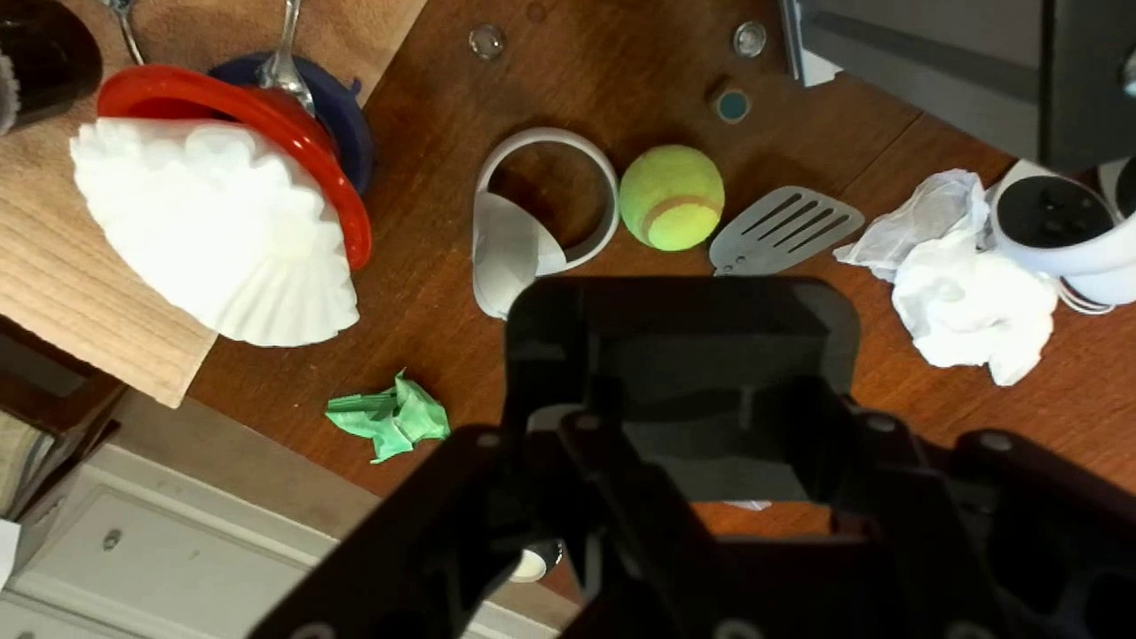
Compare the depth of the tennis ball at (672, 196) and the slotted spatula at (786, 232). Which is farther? My answer is the slotted spatula.
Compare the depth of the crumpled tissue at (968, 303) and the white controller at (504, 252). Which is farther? My answer is the crumpled tissue.
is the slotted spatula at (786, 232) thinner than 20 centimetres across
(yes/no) yes
